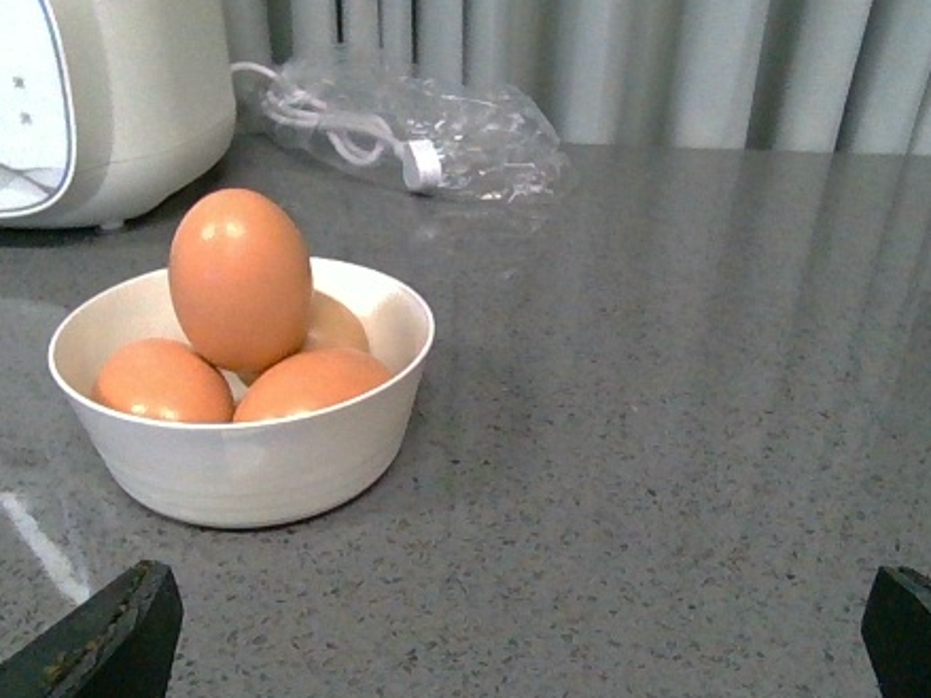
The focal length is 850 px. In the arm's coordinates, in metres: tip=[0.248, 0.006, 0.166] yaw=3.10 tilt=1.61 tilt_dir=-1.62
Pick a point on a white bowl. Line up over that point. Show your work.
White bowl: pixel (247, 461)
Spot straight below the gripper: below the image
Offset right in the image ≈ -0.061 m
Offset up in the image ≈ 0.116 m
Image right, in the arm's axes = (cos(yaw), sin(yaw)) = (cos(3.10), sin(3.10)) = (-0.999, 0.042)
Image up, in the arm's axes = (-sin(yaw), cos(yaw)) = (-0.042, -0.999)
Move = offset right × image right + offset up × image up = -0.061 × (-0.999, 0.042) + 0.116 × (-0.042, -0.999) = (0.056, -0.118) m
New position = tip + move = (0.248, 0.006) + (0.056, -0.118) = (0.304, -0.112) m
Distance to move = √(0.056² + (-0.118)²) = 0.131 m
Lined up before moving (within 0.02 m)? 0.131 ≥ 0.02, so no
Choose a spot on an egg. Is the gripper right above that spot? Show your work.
Egg: pixel (238, 278)
Spot straight below the gripper: below the image
Offset right in the image ≈ -0.066 m
Offset up in the image ≈ 0.151 m
Image right, in the arm's axes = (cos(yaw), sin(yaw)) = (cos(3.10), sin(3.10)) = (-0.999, 0.042)
Image up, in the arm's axes = (-sin(yaw), cos(yaw)) = (-0.042, -0.999)
Move = offset right × image right + offset up × image up = -0.066 × (-0.999, 0.042) + 0.151 × (-0.042, -0.999) = (0.060, -0.154) m
New position = tip + move = (0.248, 0.006) + (0.060, -0.154) = (0.308, -0.148) m
Distance to move = √(0.060² + (-0.154)²) = 0.165 m
Lined up (within 0.02 m)? 0.165 ≥ 0.02, so no
